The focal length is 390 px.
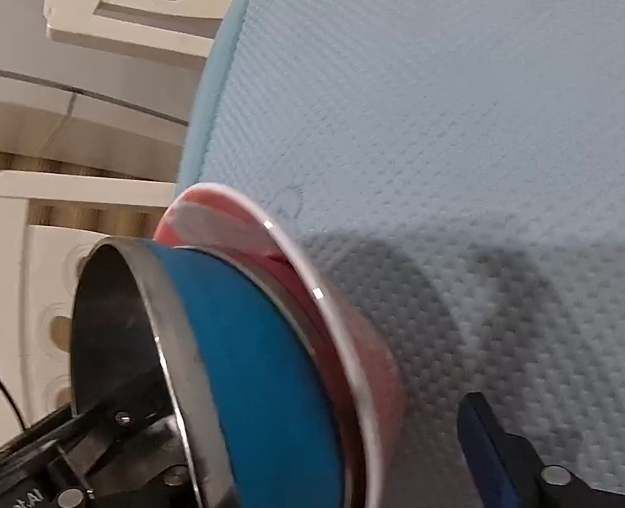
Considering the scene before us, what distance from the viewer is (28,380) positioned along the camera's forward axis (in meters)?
0.278

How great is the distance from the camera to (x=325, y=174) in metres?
0.181

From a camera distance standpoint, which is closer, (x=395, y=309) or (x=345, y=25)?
(x=395, y=309)

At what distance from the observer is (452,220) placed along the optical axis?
0.139m

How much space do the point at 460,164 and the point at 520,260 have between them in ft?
0.143

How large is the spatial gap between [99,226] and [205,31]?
0.769 feet

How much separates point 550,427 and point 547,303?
4.3 cm

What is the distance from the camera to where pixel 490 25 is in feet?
0.445

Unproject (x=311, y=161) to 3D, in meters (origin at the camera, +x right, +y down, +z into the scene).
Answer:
(-0.001, -0.045, 0.188)

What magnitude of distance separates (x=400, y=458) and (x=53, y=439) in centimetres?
15.6

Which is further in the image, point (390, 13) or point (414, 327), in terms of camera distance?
point (390, 13)

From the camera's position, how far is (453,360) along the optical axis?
13.1 centimetres

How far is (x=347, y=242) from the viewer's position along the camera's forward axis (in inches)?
6.61

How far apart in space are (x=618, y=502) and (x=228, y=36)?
33.7 centimetres

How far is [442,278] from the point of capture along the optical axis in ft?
0.454

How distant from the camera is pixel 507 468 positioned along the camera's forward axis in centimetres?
6.9

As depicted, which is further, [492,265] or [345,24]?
[345,24]

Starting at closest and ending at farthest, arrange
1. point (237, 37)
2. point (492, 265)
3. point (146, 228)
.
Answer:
point (492, 265)
point (237, 37)
point (146, 228)

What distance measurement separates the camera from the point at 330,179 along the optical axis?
178mm

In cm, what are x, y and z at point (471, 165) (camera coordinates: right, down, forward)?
(5.9, -3.5, 13.6)

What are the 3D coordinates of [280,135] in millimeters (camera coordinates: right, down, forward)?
(-18, -65, 205)

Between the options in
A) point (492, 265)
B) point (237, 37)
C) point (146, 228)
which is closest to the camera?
point (492, 265)

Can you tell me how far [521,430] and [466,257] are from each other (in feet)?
0.216
